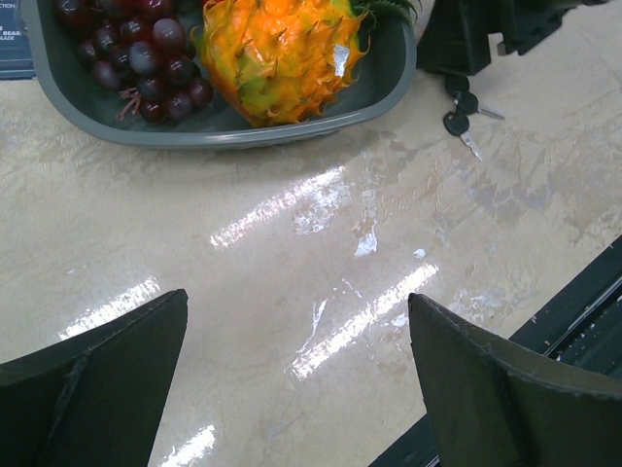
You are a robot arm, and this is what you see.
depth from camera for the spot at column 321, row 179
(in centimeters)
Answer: That's 31.6 cm.
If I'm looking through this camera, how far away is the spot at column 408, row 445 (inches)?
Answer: Somewhere near 11.8 in.
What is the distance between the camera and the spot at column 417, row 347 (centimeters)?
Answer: Its depth is about 13.3 cm.
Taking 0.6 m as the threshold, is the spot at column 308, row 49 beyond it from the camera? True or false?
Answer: false
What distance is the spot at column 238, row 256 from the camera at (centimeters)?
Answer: Looks like 29.5 cm.
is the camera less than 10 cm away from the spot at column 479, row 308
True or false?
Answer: false
